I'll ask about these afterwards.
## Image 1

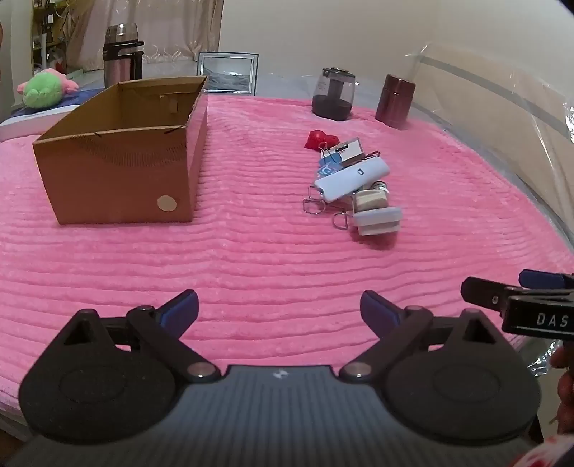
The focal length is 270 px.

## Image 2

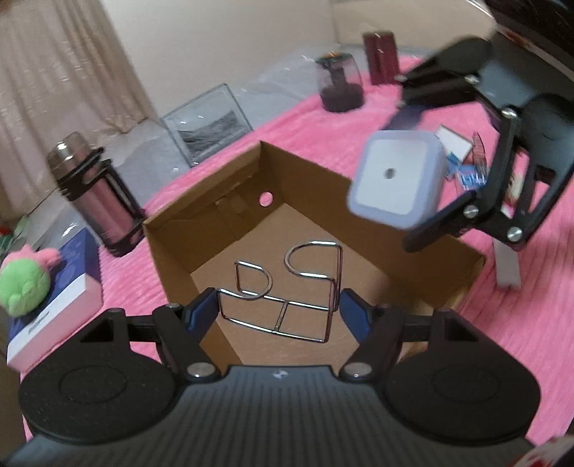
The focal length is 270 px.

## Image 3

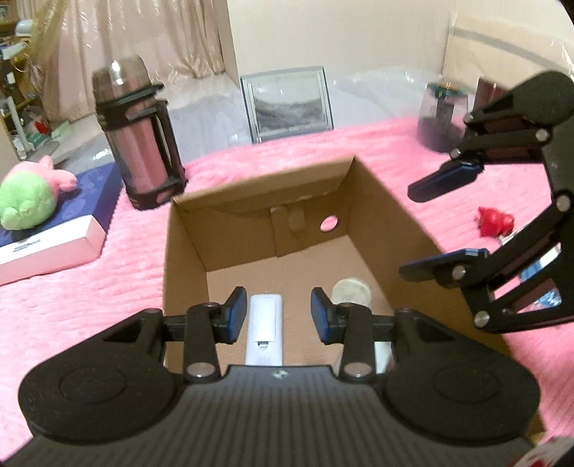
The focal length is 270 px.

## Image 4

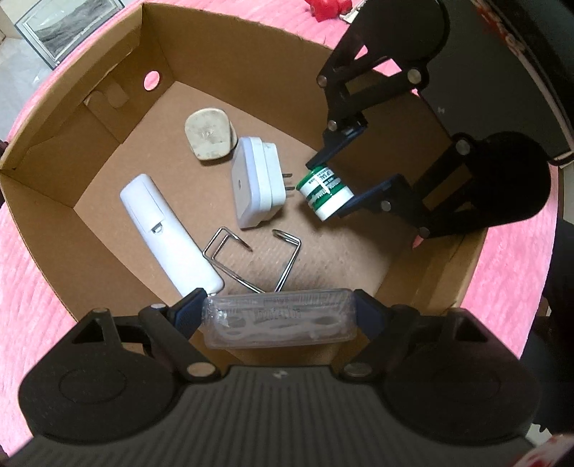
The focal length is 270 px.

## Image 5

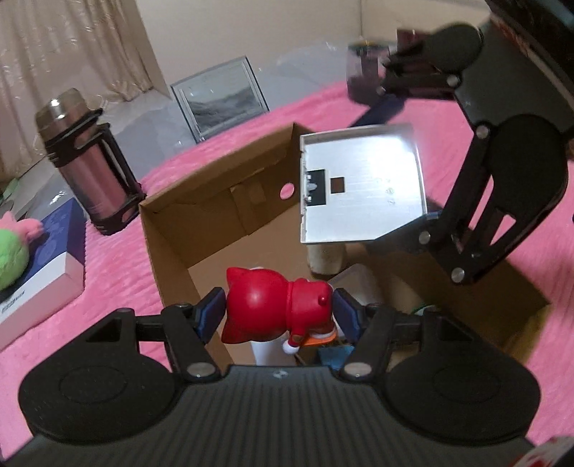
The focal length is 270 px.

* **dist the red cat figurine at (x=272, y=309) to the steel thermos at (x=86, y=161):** 43 cm
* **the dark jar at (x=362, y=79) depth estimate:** 55 cm
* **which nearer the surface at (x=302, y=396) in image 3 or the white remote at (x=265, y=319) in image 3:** the surface at (x=302, y=396) in image 3
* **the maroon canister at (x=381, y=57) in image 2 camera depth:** 67 cm
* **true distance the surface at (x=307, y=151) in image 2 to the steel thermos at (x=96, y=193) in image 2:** 45 cm
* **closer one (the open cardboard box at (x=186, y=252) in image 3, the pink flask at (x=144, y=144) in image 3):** the open cardboard box
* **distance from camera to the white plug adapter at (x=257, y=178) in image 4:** 19 cm
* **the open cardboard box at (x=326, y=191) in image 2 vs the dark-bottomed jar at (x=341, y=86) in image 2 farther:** the dark-bottomed jar
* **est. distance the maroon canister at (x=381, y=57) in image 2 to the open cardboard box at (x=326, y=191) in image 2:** 66 cm
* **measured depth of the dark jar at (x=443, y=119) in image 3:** 49 cm
